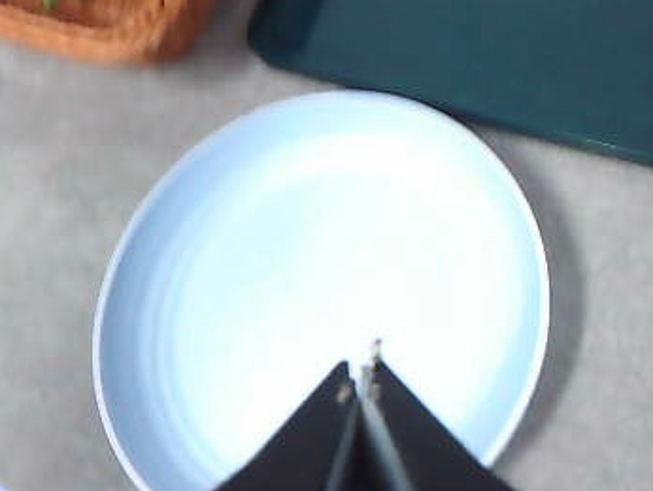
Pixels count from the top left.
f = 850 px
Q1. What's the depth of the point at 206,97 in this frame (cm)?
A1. Close to 44.6 cm.

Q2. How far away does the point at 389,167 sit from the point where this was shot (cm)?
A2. Around 39.3 cm.

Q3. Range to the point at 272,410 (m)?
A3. 0.371 m.

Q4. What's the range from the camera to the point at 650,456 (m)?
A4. The point at 650,456 sits about 0.312 m away.

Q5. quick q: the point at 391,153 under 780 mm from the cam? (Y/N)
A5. Y

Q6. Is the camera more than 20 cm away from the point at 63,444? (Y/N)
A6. Y

